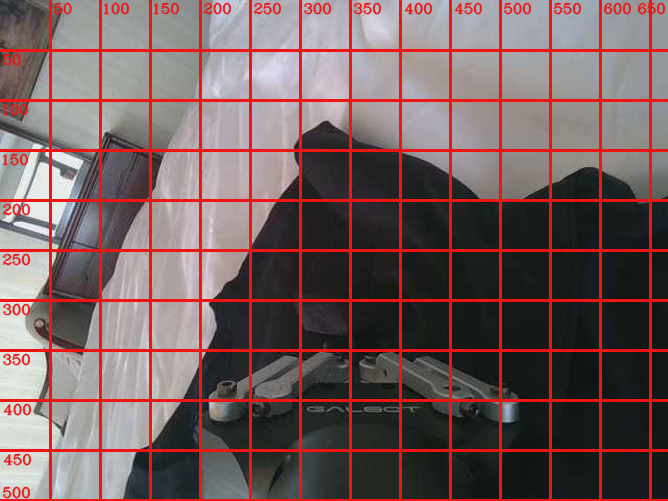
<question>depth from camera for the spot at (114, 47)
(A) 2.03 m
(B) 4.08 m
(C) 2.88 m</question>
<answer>C</answer>
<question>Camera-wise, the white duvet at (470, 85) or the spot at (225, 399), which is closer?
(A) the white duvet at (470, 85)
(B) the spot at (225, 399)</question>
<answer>B</answer>
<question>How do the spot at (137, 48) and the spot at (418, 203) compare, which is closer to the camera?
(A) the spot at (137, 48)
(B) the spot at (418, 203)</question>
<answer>B</answer>
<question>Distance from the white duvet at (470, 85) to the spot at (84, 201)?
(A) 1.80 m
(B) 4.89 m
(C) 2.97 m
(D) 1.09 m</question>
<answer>C</answer>
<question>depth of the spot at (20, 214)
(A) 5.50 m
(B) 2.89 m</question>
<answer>B</answer>
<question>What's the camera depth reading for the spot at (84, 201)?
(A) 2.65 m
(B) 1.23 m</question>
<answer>A</answer>
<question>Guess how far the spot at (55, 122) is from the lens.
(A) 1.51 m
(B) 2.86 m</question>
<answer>B</answer>
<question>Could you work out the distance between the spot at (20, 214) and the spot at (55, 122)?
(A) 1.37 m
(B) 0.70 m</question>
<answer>B</answer>
